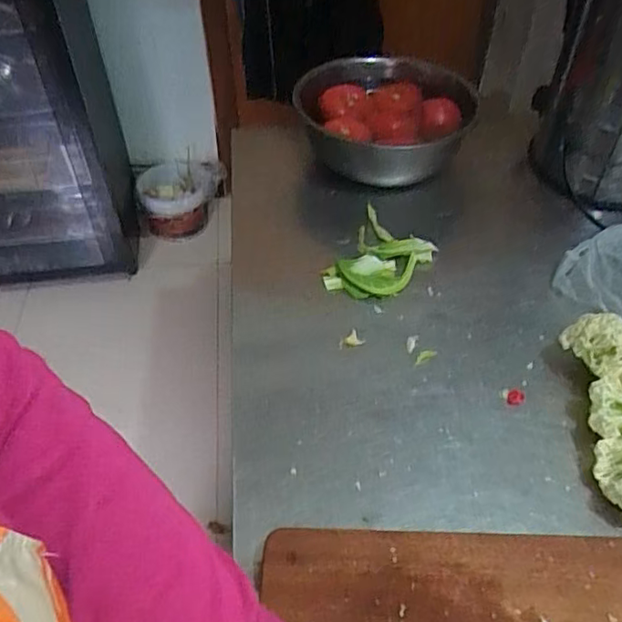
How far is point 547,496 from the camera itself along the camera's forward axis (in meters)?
0.56

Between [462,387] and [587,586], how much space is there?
0.23 meters

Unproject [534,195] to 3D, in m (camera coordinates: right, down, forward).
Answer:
(0.347, -0.179, 0.921)

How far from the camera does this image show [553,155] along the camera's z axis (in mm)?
879

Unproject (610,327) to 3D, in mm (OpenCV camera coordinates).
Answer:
(304, 17, 603)

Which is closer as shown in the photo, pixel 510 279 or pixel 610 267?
pixel 610 267

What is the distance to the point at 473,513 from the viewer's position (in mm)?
549

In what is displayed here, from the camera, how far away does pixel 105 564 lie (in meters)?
0.29

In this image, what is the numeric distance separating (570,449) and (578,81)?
522 mm

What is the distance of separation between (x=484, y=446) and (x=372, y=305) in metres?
0.21

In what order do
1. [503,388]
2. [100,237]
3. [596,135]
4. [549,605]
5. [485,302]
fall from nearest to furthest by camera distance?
[549,605] < [503,388] < [485,302] < [596,135] < [100,237]

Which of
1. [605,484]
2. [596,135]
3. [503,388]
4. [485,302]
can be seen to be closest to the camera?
[605,484]

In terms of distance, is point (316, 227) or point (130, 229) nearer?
point (316, 227)

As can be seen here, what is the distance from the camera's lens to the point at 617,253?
2.402ft

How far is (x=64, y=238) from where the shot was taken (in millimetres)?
1884

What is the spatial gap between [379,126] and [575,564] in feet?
2.09

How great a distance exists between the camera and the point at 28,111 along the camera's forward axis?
5.146 ft

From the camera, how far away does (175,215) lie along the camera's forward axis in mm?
1952

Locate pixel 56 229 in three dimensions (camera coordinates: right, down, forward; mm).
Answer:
(-797, -255, 1854)

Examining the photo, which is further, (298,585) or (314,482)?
(314,482)

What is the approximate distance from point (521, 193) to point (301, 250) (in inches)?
14.03

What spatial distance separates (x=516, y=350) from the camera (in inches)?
26.91

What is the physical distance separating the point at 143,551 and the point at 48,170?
1.69 metres
